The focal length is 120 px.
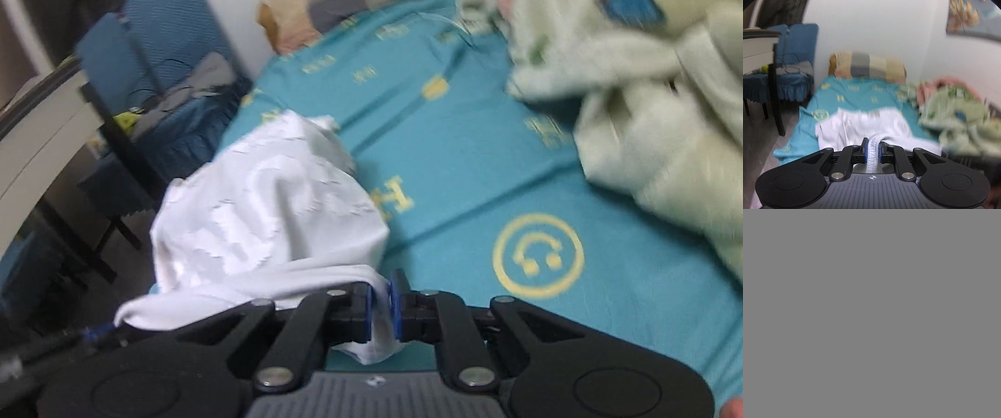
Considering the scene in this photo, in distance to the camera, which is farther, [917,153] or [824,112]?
[824,112]

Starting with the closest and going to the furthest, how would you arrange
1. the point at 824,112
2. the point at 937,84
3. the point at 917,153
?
1. the point at 917,153
2. the point at 824,112
3. the point at 937,84

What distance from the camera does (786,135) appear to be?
30.09 inches

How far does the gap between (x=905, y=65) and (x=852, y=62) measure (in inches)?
26.40

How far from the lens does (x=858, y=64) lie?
3.319 feet

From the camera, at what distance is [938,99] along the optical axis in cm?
54.5

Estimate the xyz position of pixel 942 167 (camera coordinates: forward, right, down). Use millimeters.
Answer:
(61, 44, 35)

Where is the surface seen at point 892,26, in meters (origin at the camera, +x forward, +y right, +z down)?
(1.089, 0.221, -0.961)

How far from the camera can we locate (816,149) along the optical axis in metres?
0.297

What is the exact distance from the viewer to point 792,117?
96.8 centimetres

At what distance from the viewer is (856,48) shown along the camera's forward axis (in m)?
1.146

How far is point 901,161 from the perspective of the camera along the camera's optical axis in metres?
0.076

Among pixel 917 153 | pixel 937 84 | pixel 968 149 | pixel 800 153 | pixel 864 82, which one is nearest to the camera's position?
pixel 917 153

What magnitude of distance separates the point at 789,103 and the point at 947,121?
4.719 feet

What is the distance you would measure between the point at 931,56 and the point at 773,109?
5.452ft

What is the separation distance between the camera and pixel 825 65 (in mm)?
1174

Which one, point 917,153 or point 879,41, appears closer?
point 917,153

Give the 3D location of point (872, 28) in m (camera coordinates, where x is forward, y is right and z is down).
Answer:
(1.073, -0.014, -0.898)

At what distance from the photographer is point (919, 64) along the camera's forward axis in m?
1.369

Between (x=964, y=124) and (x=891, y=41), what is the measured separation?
3.821 ft

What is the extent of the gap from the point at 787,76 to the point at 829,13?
81.8cm

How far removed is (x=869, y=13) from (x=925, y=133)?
128.9cm

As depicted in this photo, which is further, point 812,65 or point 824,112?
point 812,65
